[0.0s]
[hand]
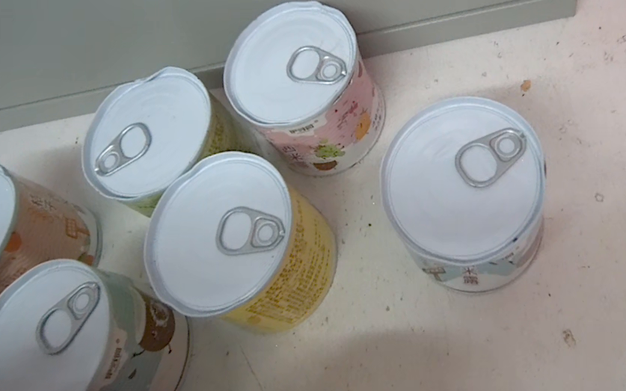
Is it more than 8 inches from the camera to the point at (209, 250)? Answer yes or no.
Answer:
yes
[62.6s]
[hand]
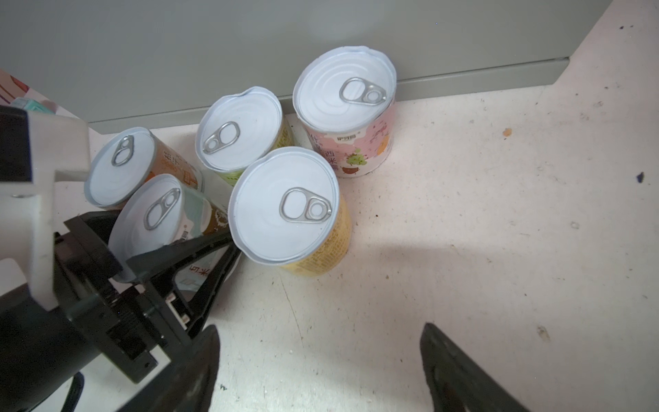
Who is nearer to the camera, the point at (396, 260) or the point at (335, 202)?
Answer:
point at (335, 202)
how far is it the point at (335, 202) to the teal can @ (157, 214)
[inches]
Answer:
5.1
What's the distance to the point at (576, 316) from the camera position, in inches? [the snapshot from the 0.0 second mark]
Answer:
9.1
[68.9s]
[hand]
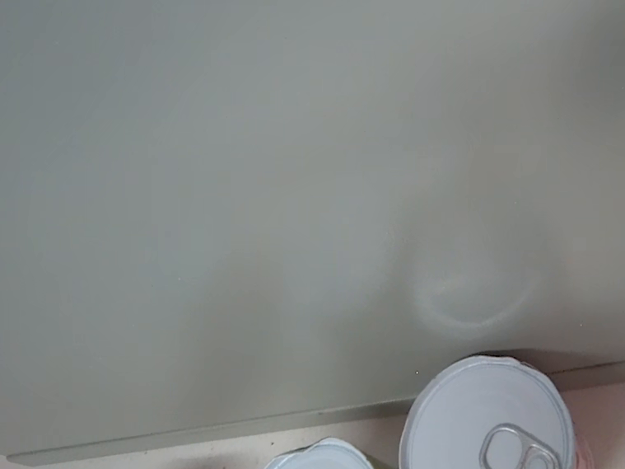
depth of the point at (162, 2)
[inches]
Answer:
4.9
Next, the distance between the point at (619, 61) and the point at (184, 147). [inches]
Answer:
4.1
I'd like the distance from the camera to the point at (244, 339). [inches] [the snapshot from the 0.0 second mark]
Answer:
11.6
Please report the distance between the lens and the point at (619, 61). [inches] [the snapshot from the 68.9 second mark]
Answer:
4.4
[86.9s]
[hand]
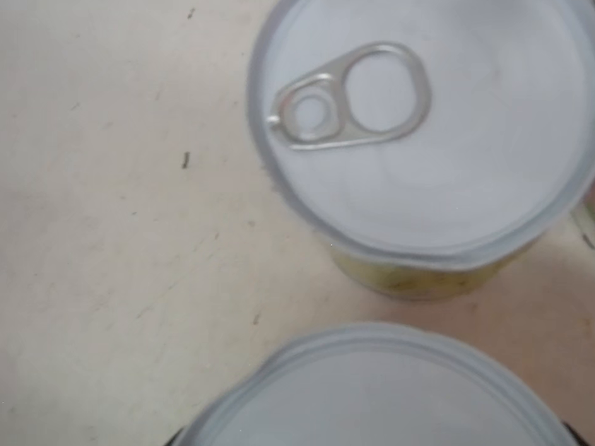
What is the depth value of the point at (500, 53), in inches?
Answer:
3.2
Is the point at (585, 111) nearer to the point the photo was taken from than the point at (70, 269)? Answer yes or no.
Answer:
yes
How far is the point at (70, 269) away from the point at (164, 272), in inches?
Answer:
1.4
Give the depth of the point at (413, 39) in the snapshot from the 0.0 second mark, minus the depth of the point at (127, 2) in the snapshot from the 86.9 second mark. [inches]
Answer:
4.7
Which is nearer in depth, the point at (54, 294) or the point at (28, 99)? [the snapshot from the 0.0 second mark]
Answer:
point at (54, 294)
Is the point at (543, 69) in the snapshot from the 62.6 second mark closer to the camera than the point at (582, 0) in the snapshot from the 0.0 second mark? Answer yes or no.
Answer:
yes
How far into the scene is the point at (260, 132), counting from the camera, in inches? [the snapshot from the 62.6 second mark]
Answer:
6.9
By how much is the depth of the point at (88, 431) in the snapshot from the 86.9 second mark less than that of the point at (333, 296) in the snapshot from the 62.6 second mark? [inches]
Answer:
1.1
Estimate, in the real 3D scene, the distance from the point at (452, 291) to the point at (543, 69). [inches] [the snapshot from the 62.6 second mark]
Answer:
7.0
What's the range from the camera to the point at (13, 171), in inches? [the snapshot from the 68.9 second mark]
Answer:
6.9
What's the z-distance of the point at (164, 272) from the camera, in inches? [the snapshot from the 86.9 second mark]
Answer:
6.2
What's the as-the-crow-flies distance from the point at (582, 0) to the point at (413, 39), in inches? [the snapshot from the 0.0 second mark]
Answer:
4.3
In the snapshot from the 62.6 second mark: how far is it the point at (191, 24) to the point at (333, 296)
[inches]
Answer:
9.0
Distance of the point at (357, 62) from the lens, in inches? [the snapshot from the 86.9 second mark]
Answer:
3.5
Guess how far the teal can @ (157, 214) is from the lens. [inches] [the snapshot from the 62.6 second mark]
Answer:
6.6
